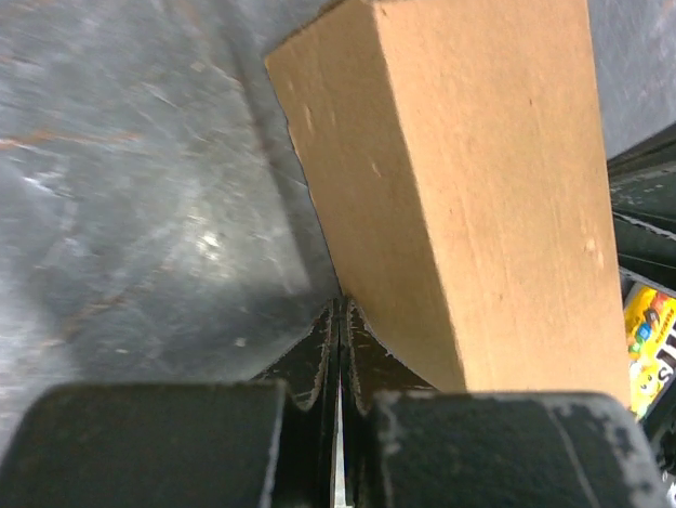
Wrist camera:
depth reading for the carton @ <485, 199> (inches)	4.5
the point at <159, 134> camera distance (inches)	4.6
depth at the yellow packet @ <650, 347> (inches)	10.3
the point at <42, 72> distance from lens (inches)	4.0
